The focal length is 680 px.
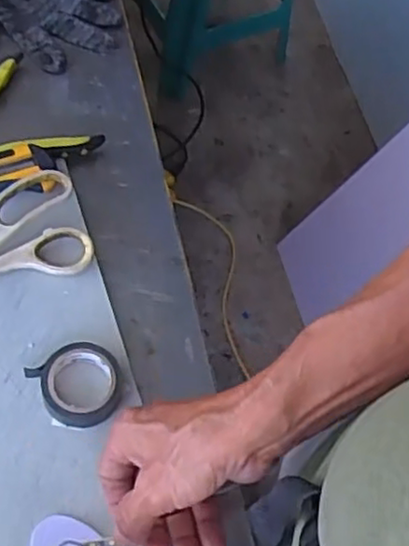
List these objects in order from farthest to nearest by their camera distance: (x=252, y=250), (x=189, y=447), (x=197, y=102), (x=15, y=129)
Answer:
1. (x=197, y=102)
2. (x=252, y=250)
3. (x=15, y=129)
4. (x=189, y=447)

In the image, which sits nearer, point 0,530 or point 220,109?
point 0,530

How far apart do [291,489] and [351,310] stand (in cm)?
10.1

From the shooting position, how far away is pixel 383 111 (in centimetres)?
176.3

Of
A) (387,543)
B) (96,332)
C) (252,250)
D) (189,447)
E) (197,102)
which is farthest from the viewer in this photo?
(197,102)

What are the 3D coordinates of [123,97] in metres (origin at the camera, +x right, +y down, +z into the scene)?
(-0.079, -0.170, 0.647)

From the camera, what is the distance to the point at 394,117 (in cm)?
175.9

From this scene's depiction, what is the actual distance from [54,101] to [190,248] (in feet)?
2.893

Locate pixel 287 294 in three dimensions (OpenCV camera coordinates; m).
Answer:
(0.171, 0.042, 1.436)

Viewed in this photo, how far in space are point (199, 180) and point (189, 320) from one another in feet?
3.295

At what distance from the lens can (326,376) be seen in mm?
384

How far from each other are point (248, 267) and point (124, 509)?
107.5 cm

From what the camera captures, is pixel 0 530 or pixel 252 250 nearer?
pixel 0 530

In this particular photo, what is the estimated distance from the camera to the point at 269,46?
1.699 meters

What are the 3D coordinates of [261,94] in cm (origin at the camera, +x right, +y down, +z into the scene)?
(14.4, -45.1, 170.7)

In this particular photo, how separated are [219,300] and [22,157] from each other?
34.21 inches

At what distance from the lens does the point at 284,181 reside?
1.581 m

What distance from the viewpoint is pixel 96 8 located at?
27.30 inches

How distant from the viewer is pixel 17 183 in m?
0.545

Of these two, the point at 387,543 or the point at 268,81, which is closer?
the point at 387,543

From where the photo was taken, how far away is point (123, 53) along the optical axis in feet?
2.221

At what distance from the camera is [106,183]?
1.972 feet

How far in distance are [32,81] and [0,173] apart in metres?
0.129
